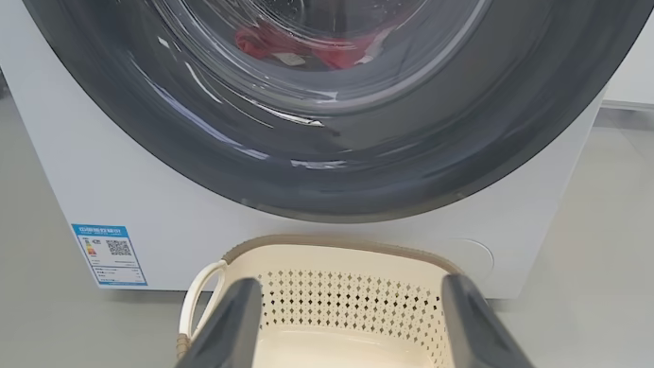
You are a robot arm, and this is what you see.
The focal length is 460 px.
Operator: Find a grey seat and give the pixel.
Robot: Not visible
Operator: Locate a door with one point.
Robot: (570, 66)
